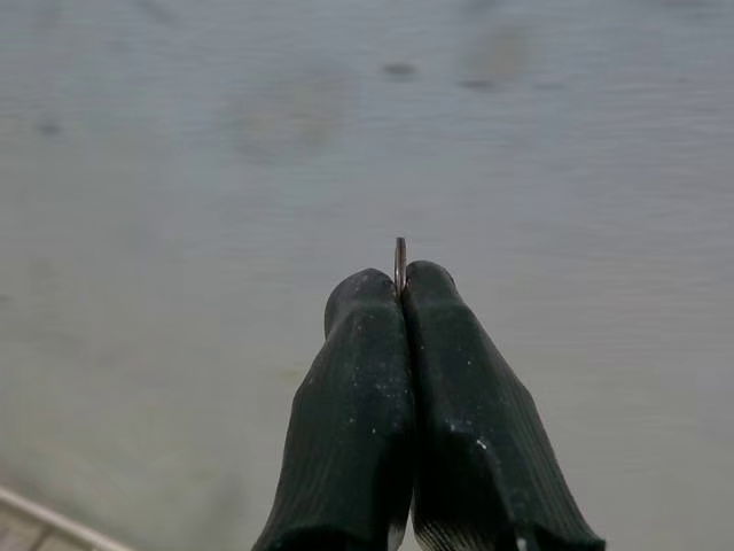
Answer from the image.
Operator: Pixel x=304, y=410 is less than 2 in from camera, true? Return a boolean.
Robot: false
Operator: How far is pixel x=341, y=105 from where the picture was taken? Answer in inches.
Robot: The depth is 8.6 in.
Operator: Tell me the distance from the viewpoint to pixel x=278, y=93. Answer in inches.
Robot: Looks like 9.0 in.
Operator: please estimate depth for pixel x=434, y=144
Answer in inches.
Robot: 8.3 in.
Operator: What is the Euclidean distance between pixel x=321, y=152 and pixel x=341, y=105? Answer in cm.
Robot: I'd say 2.7 cm.
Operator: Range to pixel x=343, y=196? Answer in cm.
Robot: It's 24.3 cm away.
